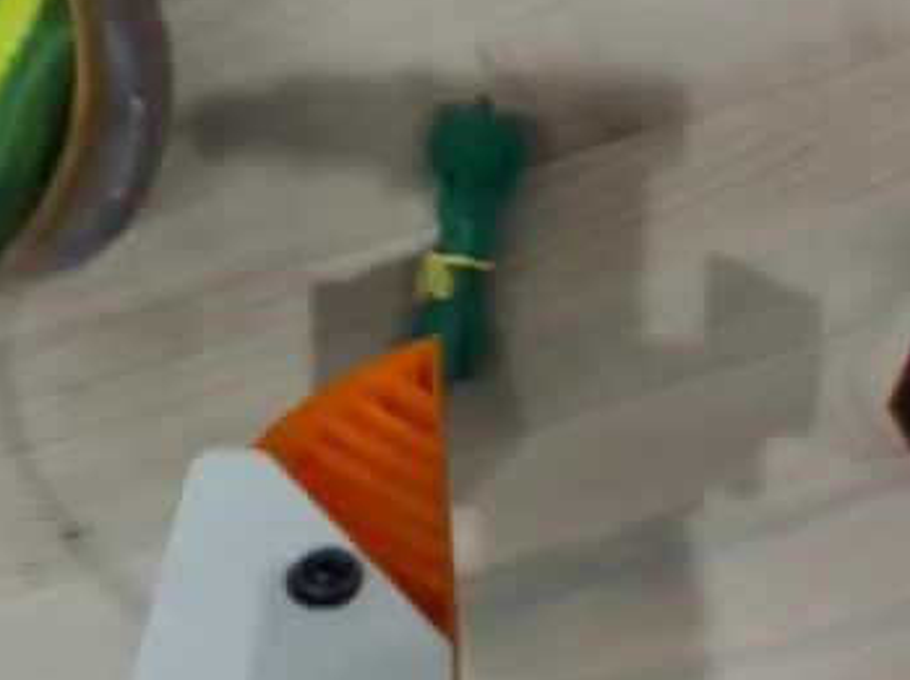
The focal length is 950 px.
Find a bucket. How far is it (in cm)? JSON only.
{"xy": [102, 89], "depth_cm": 26.0}
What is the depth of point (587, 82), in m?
0.343
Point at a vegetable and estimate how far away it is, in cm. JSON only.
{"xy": [468, 220], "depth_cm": 32.5}
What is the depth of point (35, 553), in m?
0.349
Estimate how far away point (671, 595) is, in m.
0.356
